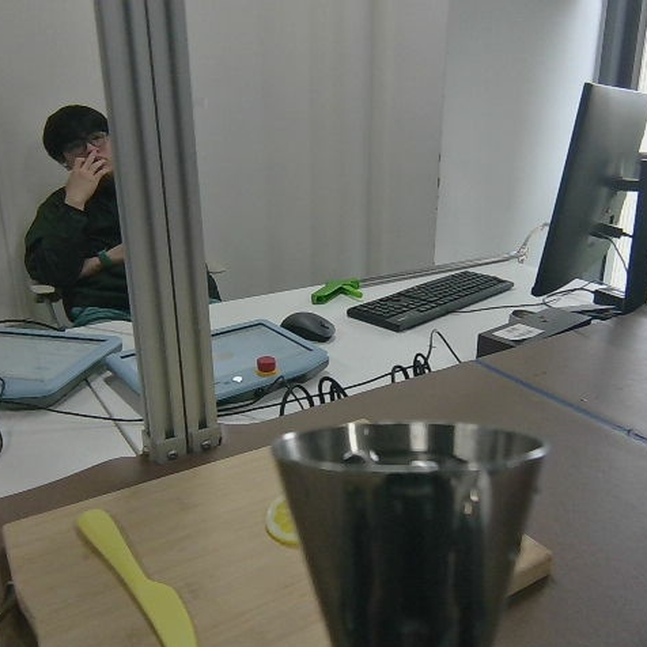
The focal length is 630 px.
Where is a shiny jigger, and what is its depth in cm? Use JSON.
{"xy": [409, 510], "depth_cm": 9.1}
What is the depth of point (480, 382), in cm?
76.4
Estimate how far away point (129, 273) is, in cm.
51.7
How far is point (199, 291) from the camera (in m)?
0.54
